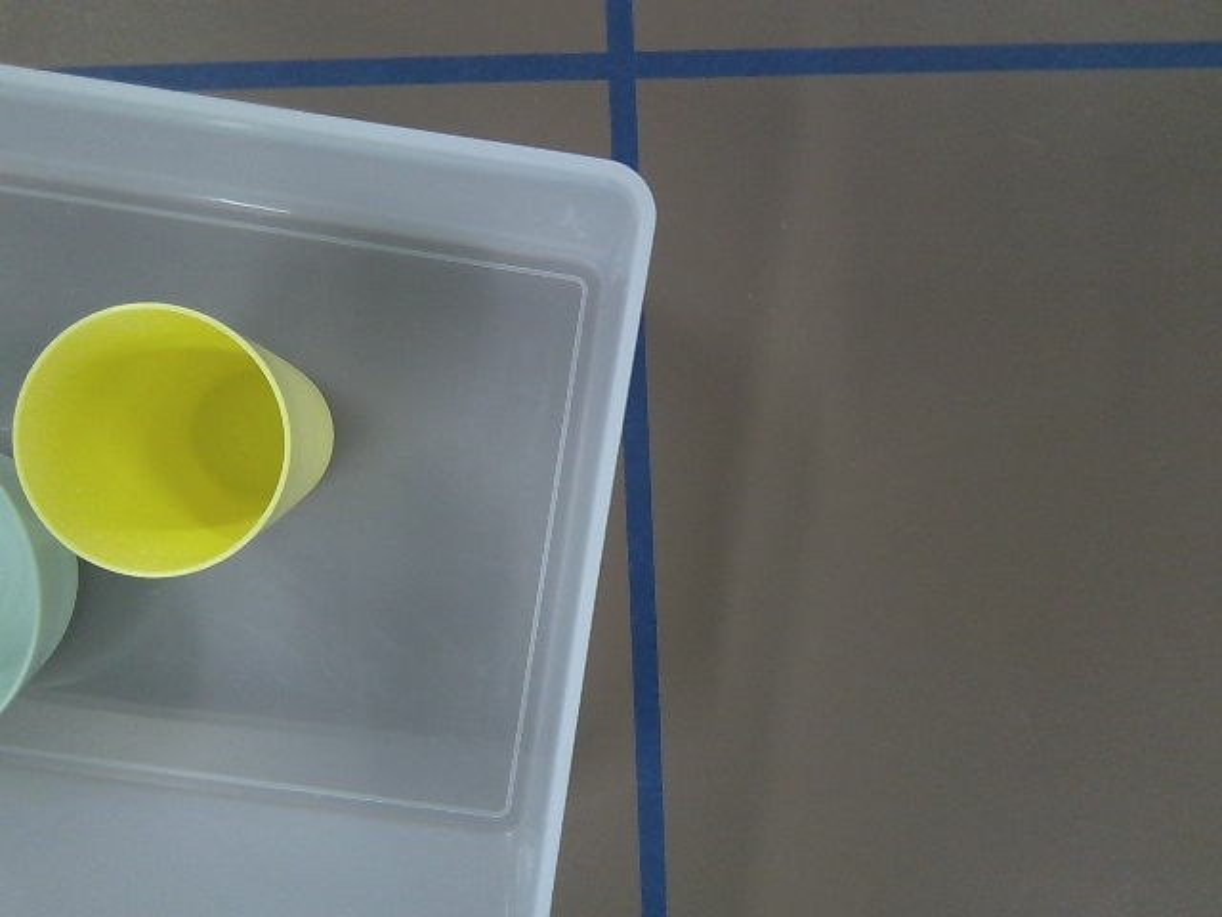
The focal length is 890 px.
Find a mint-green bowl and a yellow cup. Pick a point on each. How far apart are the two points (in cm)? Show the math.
Mint-green bowl: at (35, 564), depth ≈ 29.0 cm
Yellow cup: at (167, 438), depth ≈ 31.2 cm
Gap across the image ≈ 5.3 cm
Depth gap = 31.2 − 29.0 = 2.2 cm
Straight-line distance = √(gap across the image² + depth gap²) = √(5.3² + 2.2²) = 5.7 cm
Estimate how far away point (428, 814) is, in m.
0.339
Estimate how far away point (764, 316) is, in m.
0.335
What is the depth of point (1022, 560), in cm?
34.3
